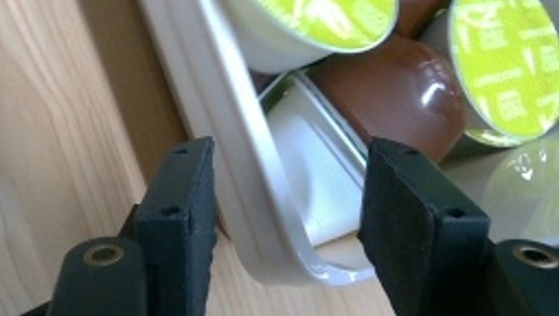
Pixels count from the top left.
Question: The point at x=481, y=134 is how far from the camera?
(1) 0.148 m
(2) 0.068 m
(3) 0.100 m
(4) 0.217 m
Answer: (1) 0.148 m

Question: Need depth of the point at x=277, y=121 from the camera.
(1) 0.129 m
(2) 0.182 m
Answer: (1) 0.129 m

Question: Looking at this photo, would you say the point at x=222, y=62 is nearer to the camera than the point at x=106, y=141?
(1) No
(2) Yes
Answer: (2) Yes

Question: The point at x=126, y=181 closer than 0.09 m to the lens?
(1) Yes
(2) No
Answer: (2) No

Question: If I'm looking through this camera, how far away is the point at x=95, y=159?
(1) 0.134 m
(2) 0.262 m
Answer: (1) 0.134 m

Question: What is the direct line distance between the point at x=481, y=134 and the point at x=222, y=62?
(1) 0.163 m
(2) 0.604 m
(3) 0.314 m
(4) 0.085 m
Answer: (4) 0.085 m

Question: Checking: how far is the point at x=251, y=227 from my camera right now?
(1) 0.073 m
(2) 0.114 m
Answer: (2) 0.114 m

